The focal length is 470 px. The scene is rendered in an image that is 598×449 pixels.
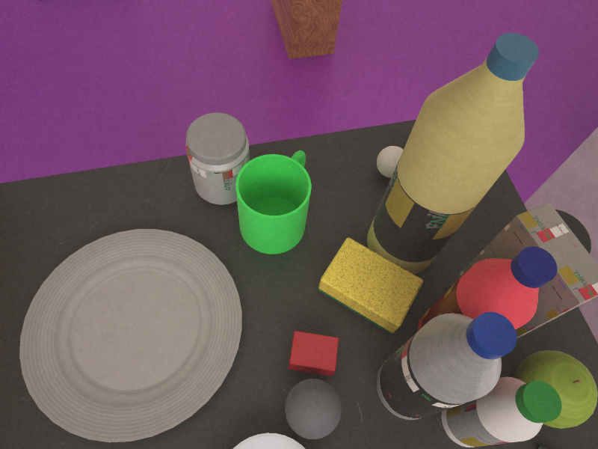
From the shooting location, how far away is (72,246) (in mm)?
564

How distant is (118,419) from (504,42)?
1.573ft

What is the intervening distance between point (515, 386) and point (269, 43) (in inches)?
67.17

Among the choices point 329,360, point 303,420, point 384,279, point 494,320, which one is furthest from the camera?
point 384,279

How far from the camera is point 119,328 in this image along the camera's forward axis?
518 mm

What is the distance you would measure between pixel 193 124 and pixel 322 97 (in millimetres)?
1255

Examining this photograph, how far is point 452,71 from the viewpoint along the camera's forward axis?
72.01 inches

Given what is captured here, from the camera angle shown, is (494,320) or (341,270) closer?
(494,320)

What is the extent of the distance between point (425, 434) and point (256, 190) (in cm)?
33.7

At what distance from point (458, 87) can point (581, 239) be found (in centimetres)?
24.7

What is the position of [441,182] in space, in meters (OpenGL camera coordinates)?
(0.122, 0.036, -0.400)

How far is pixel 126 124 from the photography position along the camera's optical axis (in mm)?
1606

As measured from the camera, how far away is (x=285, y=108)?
5.532 ft

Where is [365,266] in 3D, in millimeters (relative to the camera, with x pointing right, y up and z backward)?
(77, -49, -538)

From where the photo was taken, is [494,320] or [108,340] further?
[108,340]

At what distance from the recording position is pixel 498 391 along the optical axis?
1.303ft

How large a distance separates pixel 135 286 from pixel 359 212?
0.962 feet

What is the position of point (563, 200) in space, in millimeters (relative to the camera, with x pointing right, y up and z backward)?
(565, 50, -994)

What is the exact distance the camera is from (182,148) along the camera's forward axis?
1574mm

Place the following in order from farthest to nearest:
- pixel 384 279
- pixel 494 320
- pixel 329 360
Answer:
pixel 384 279, pixel 329 360, pixel 494 320

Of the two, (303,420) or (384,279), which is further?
(384,279)

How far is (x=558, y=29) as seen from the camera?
198.8 centimetres

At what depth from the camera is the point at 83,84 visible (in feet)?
5.504
